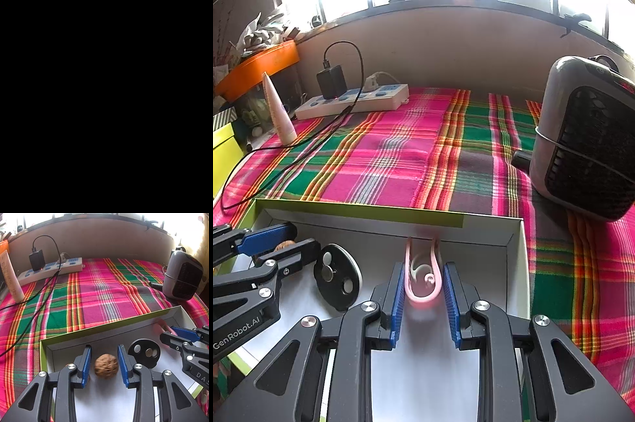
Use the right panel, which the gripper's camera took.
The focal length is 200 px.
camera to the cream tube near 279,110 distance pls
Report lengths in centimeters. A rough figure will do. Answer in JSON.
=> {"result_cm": 24}
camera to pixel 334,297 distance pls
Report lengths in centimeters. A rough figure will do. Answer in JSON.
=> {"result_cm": 11}
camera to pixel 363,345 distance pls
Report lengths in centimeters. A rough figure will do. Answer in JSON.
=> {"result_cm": 5}
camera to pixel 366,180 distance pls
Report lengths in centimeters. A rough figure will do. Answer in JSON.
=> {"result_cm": 20}
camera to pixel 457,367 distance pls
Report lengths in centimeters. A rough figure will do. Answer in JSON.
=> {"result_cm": 9}
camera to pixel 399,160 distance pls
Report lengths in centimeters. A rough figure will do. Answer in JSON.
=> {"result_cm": 21}
